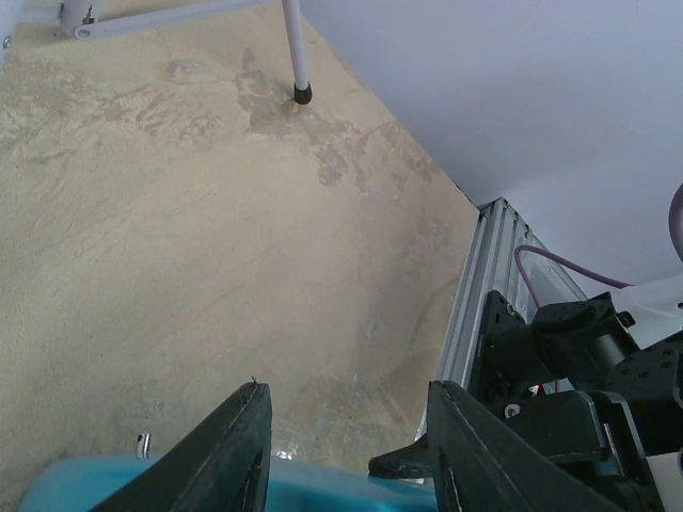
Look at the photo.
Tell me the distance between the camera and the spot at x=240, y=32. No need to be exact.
approximately 18 inches
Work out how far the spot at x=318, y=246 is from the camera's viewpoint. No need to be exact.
approximately 15 inches
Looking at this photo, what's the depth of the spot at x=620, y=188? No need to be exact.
approximately 24 inches
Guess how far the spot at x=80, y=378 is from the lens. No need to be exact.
approximately 9 inches
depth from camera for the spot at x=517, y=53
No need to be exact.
approximately 22 inches
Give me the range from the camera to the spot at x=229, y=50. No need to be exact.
approximately 17 inches
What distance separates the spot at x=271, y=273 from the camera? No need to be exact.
approximately 13 inches
